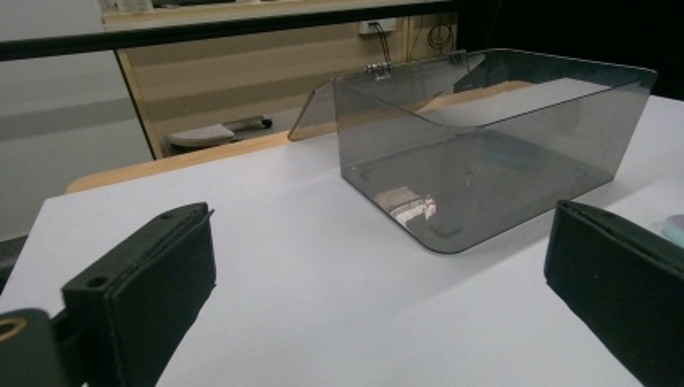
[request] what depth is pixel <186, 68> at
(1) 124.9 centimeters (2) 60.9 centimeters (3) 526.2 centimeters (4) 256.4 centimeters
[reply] 1
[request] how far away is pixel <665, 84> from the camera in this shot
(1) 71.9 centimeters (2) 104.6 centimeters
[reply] 2
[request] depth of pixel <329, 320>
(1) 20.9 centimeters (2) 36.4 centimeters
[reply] 1
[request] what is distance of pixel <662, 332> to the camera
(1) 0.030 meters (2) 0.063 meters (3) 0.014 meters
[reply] 2
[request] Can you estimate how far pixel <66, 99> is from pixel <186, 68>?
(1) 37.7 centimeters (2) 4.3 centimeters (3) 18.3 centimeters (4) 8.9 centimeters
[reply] 1
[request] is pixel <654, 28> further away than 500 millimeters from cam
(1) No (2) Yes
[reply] 2
